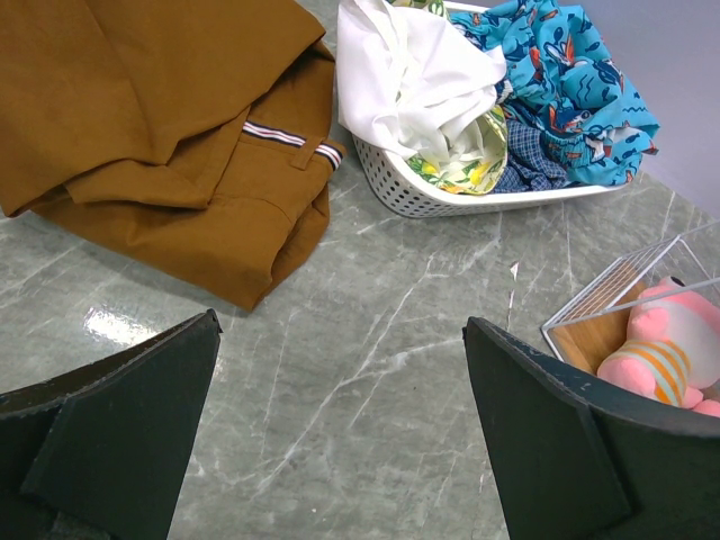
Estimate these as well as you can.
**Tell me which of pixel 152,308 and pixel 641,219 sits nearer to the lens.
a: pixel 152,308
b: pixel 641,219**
a

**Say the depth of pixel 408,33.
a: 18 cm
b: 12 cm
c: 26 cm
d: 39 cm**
d

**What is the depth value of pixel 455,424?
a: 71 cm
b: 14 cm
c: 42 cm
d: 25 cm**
c

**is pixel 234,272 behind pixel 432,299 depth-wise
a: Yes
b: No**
b

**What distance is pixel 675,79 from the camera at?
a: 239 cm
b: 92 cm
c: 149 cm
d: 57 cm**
d

